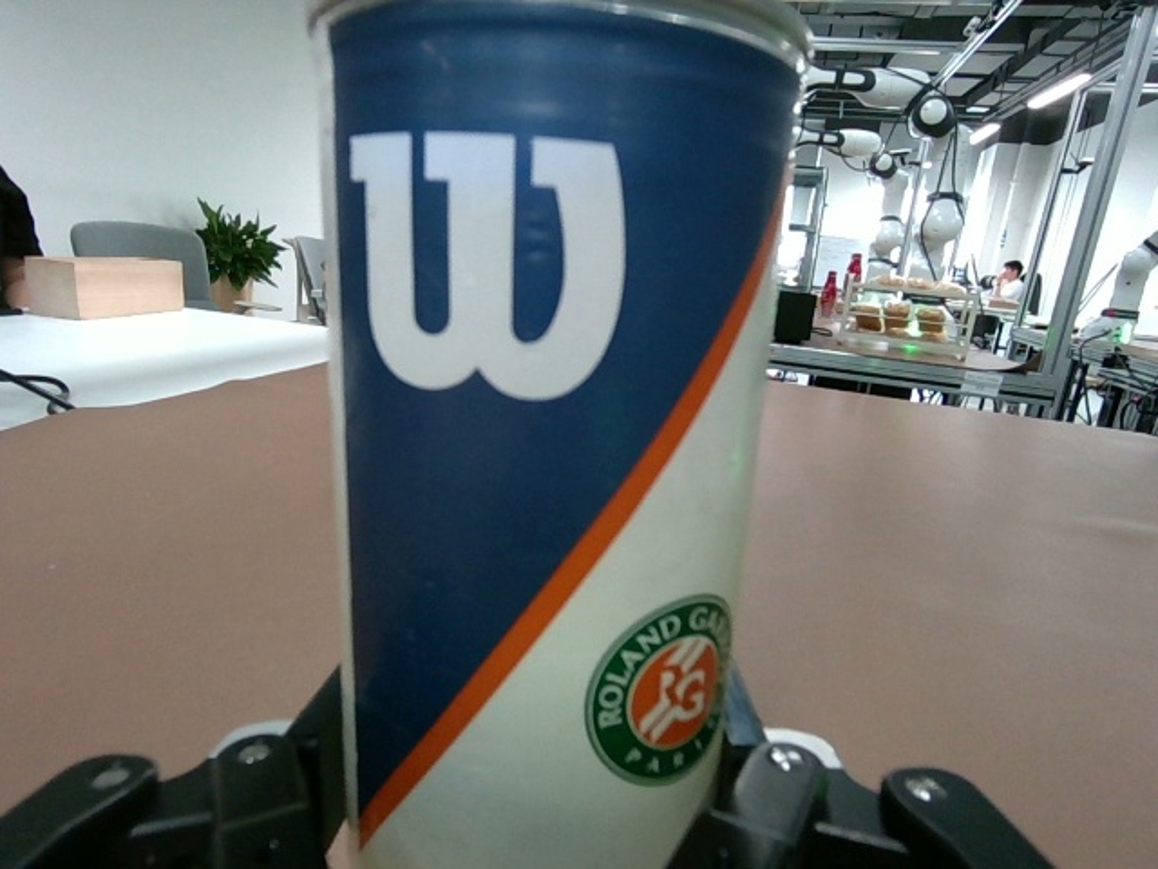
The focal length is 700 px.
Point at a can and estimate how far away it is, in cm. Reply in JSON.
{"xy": [556, 171], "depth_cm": 6.9}
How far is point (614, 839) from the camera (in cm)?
9.3
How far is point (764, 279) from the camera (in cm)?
8.3
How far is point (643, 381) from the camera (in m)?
0.077
